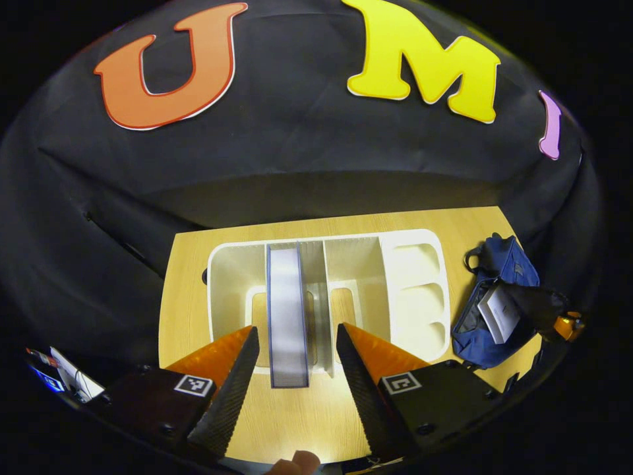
The white bookshelf located at (408, 278) sits 0.257m from the camera.
From the viewpoint of this photo, the spot at (224, 259) is 0.263m away.
The spot at (216, 297) appears at a camera distance of 0.238m.
The distance from the camera to the spot at (350, 281) is 0.411m.
